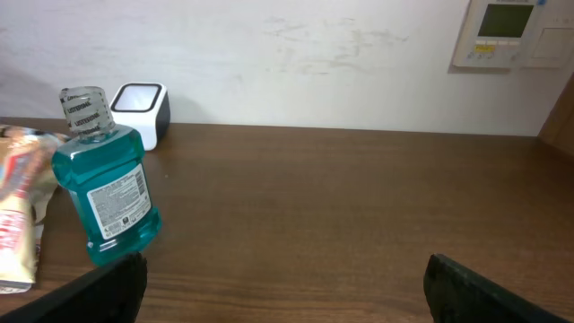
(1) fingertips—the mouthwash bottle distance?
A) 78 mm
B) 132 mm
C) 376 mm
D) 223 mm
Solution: D
